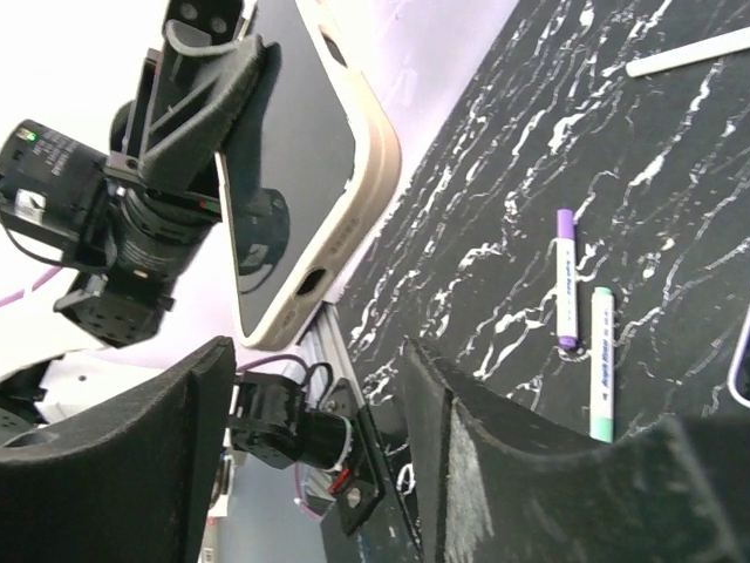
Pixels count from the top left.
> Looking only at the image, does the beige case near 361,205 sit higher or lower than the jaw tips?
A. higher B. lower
A.
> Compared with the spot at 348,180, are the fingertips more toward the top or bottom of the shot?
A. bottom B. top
A.
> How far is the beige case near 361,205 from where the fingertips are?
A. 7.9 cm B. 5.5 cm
B.
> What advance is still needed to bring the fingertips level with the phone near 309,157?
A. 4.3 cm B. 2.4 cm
B.
